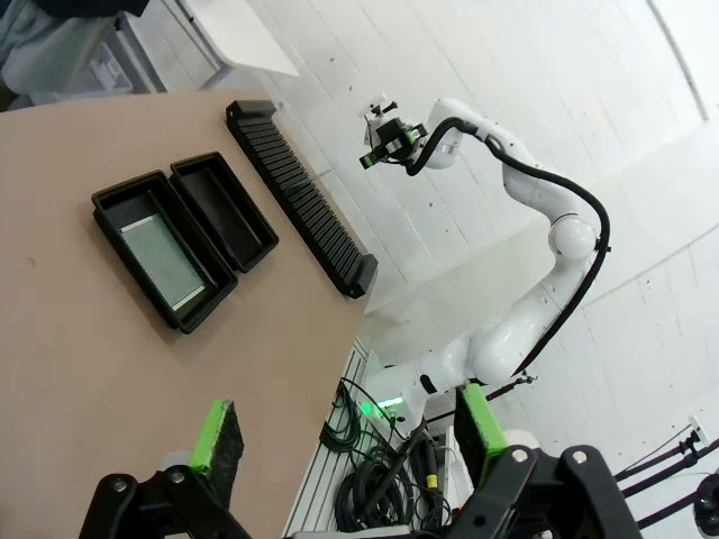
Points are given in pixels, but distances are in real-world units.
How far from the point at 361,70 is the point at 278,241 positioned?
1.423m

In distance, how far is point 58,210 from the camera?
1.133 ft

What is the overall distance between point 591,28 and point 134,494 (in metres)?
2.117

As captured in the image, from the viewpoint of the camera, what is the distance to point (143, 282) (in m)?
0.408

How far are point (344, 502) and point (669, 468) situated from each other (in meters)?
0.716

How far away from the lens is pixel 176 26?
6.136ft

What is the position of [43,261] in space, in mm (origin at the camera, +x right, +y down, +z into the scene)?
(-303, -13, 308)

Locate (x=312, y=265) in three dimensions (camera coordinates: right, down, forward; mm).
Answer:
(-87, -17, 786)

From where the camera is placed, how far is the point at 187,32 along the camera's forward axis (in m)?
1.867

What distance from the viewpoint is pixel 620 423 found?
6.757ft

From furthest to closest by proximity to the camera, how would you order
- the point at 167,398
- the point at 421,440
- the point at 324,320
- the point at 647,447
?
the point at 647,447 → the point at 421,440 → the point at 324,320 → the point at 167,398

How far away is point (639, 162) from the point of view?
1531 mm

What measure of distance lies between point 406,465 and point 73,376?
0.895 meters

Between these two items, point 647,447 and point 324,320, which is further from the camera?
point 647,447

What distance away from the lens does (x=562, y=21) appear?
1438mm

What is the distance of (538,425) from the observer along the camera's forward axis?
220.9cm

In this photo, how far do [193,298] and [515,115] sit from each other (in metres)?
1.680

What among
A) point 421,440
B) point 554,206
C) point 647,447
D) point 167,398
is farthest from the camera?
point 647,447

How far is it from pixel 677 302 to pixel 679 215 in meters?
0.507

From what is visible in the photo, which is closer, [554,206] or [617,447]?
[554,206]

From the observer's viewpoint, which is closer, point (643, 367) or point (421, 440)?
point (421, 440)

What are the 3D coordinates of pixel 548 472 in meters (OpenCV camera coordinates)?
(0.049, 0.051, 0.088)

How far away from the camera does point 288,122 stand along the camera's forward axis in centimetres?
190.6
